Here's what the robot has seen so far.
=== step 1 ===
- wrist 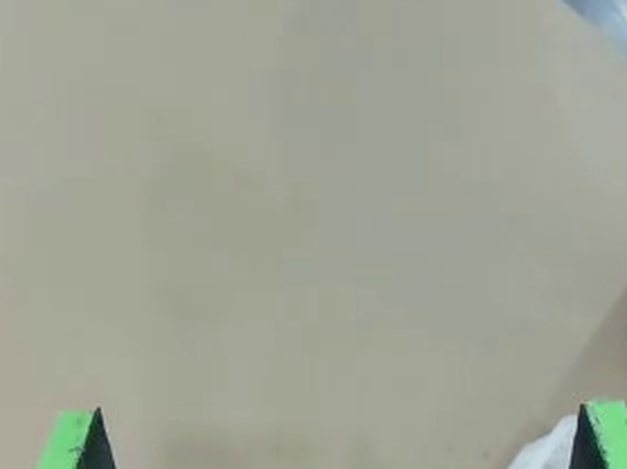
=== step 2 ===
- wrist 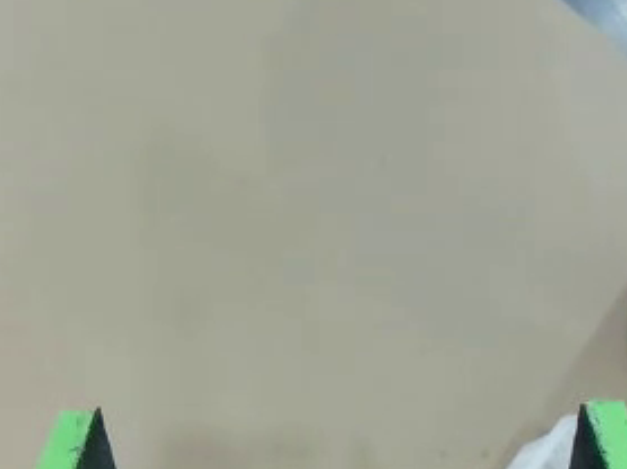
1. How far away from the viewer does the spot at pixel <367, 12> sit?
55.8 cm
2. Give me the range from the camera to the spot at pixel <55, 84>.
51.8 cm
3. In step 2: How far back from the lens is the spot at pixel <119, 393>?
46.5 cm
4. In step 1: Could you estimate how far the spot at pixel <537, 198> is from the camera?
52.9 cm
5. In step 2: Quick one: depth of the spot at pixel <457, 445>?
47.6 cm
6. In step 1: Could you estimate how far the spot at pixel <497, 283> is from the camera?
50.9 cm
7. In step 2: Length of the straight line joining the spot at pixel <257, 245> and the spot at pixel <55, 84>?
17.4 cm
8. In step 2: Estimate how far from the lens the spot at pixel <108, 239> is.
49.1 cm
